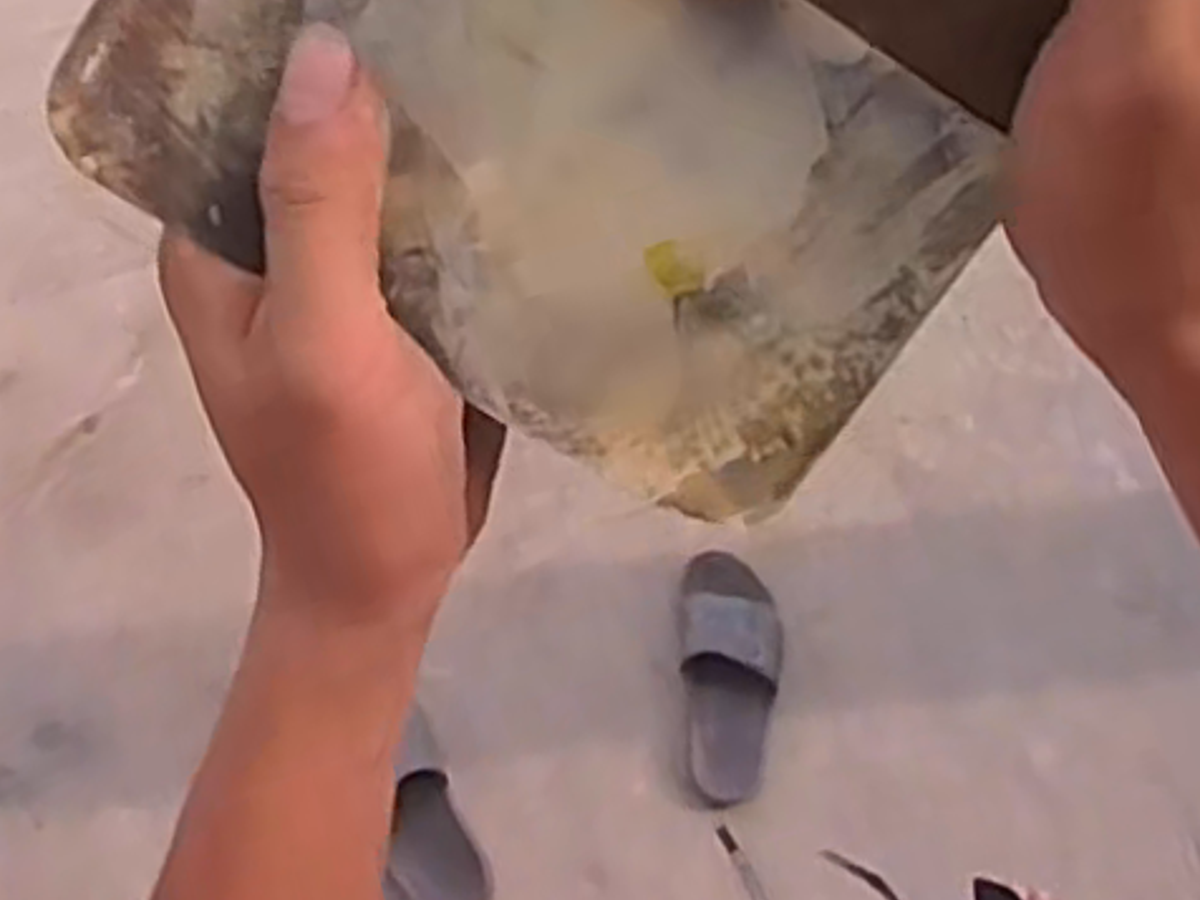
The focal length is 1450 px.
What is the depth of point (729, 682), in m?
1.447
